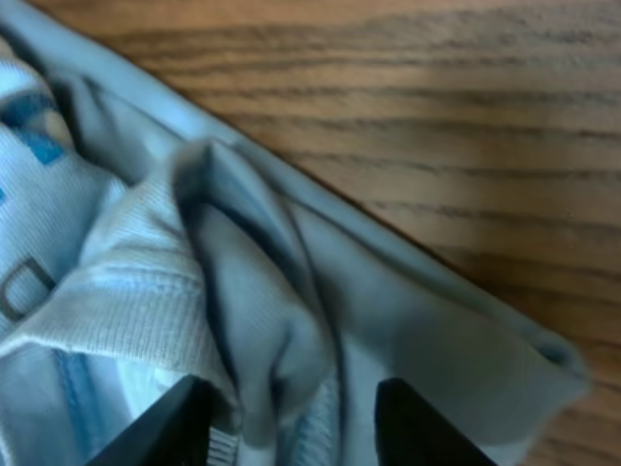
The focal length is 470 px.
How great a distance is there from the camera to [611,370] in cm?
10.7

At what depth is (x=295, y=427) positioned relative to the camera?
0.343 ft

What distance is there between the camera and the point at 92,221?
10.7 centimetres

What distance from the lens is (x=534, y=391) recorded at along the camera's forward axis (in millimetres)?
101

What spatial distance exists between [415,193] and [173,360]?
2.61 inches

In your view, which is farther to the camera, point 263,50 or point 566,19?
point 263,50

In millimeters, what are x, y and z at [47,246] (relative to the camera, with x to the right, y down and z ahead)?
(-58, 3, 101)

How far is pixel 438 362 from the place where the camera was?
4.12 inches

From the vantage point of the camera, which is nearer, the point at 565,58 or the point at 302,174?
the point at 565,58

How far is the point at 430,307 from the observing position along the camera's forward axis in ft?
0.34

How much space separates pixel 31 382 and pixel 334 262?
0.235 feet

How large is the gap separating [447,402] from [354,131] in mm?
66

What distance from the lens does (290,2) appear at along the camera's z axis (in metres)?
0.12

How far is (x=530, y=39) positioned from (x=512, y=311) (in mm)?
59

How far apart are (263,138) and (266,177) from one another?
0.01m

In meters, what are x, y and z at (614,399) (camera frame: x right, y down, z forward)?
(0.068, 0.037, 0.108)

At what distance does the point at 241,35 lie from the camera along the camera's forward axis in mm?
120

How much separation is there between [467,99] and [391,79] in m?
0.02

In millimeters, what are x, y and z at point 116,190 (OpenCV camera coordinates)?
(-46, -10, 110)

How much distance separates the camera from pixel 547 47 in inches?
3.93
